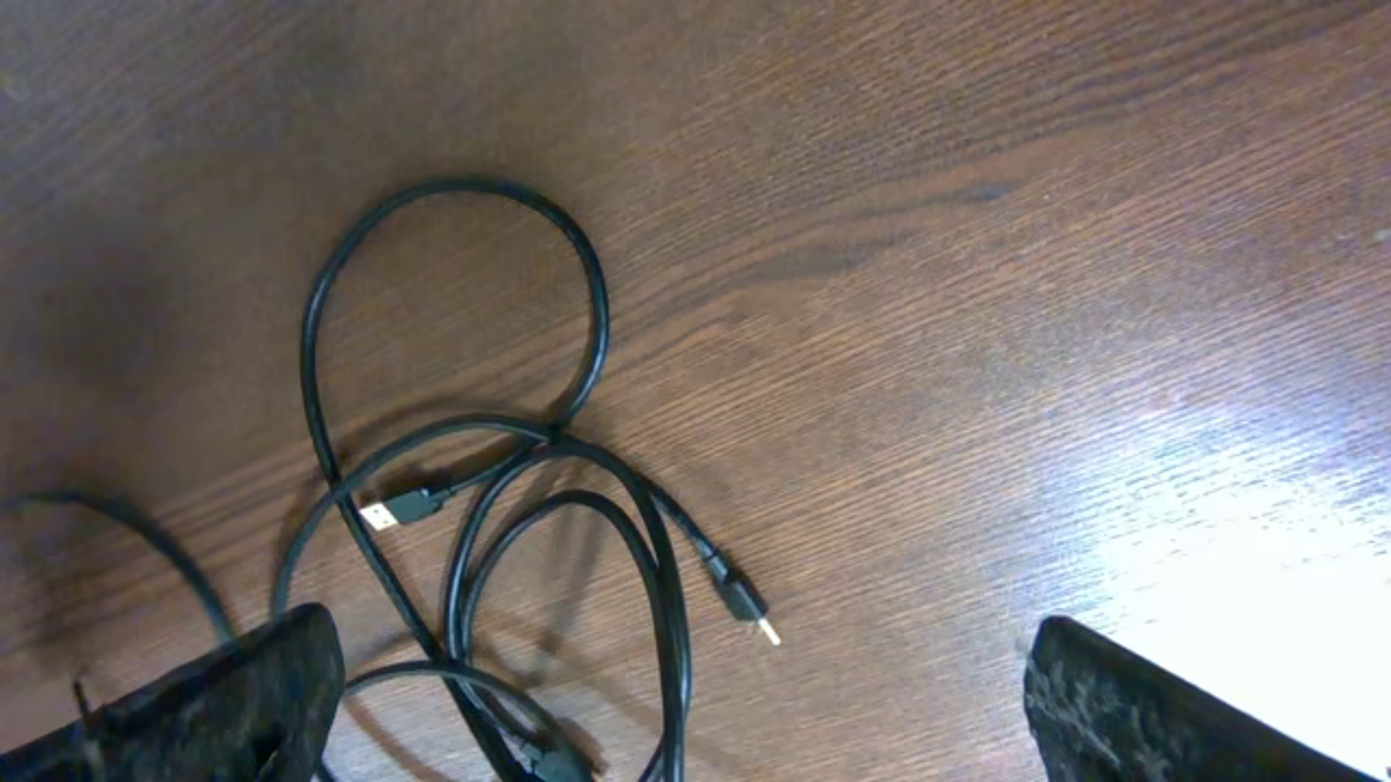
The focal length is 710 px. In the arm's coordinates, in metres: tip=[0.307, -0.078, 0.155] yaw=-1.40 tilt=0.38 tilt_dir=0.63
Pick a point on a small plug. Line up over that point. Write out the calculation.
Small plug: at (735, 589)
Where the gripper would land: (769, 447)
Offset right in the image: about -0.012 m
Offset up in the image: about -0.054 m
Image right, in the arm's axes = (cos(yaw), sin(yaw)) = (cos(-1.40), sin(-1.40)) = (0.170, -0.985)
Image up, in the arm's axes = (-sin(yaw), cos(yaw)) = (0.985, 0.170)
Move = offset right * image right + offset up * image up = -0.012 * (0.170, -0.985) + (-0.054) * (0.985, 0.170) = (-0.055, 0.003) m
Target = tip + move = (0.307, -0.078) + (-0.055, 0.003) = (0.252, -0.075) m
Length of the move = sqrt((-0.055)^2 + 0.003^2) = 0.055 m
Lined up already (within 0.02 m)? 0.055 >= 0.02, so no
